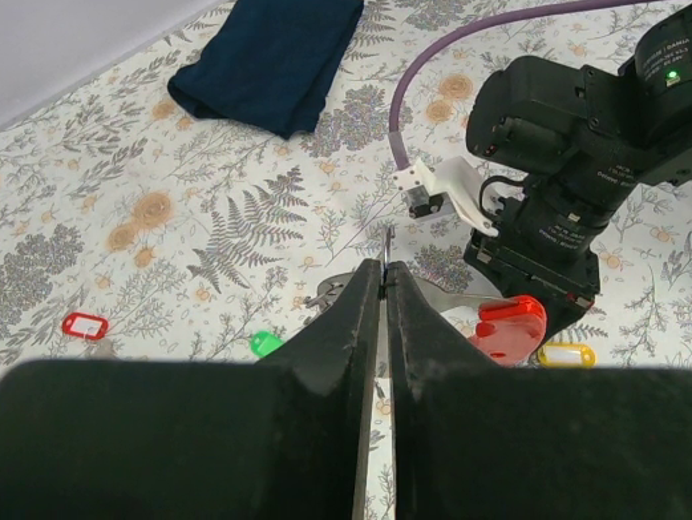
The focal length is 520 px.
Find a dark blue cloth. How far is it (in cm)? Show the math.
Pixel: (263, 73)
Endpoints: (218, 34), (331, 79)
Apparent size = √((331 − 218)² + (79 − 34)²) = 122 px
Real size ≈ 15.1 cm
Distance from the camera = focal length × real size ÷ apparent size = 520 × 15.1 ÷ 122 = 64.4 cm
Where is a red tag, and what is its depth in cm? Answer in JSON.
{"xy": [84, 326], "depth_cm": 49.3}
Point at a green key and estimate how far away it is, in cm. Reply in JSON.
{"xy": [260, 339], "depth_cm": 47.3}
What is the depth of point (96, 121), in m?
0.622
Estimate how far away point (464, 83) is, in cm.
60.6
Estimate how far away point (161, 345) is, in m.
0.480
